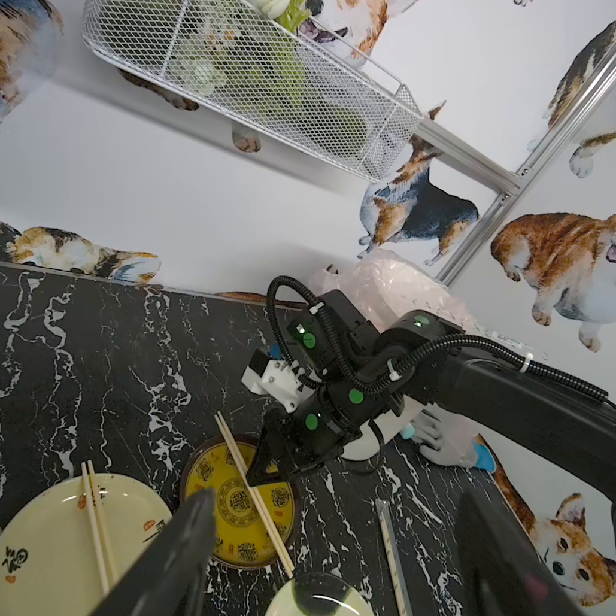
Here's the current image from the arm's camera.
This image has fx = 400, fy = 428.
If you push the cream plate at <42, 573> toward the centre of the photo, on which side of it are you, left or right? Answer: left
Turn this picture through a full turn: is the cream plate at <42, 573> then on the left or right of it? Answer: left
